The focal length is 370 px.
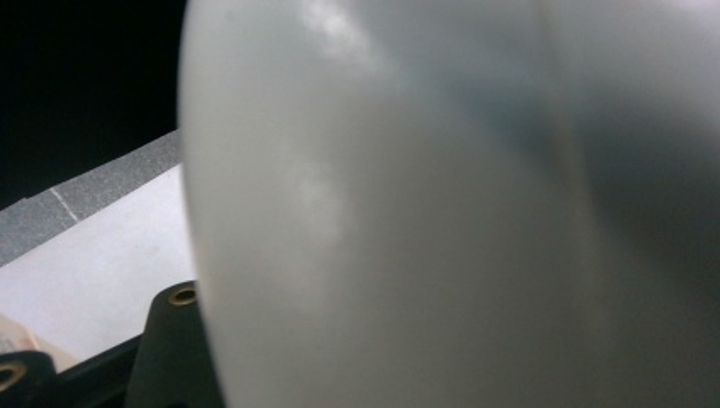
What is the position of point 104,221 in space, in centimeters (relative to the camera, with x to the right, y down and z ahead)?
(-26.0, 1.9, 37.4)

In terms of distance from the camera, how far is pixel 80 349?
0.29 metres

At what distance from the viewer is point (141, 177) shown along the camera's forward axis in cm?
110.4

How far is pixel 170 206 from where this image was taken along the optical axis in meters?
0.39

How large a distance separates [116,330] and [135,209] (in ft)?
0.43

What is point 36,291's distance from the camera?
0.32 meters

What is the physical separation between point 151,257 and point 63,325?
0.271 feet

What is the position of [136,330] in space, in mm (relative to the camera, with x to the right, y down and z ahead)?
(-184, 105, 302)

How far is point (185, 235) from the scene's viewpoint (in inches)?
14.40

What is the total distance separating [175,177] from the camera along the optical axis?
1.371ft

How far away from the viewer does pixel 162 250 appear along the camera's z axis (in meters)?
0.35

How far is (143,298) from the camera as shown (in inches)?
12.66

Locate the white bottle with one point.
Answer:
(442,204)

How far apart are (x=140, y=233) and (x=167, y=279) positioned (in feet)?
0.22
